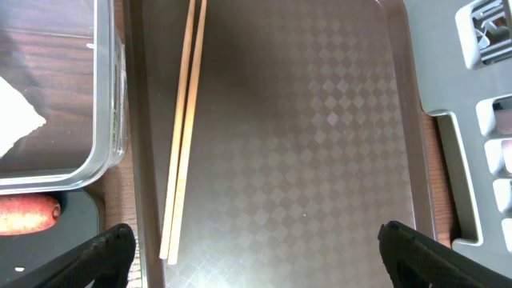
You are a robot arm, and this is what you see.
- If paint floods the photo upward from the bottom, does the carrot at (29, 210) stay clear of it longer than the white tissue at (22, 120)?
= no
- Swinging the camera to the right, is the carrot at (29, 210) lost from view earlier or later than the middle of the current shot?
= earlier
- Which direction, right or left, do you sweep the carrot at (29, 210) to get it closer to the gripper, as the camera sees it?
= right
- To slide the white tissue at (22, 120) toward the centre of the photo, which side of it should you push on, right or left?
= left
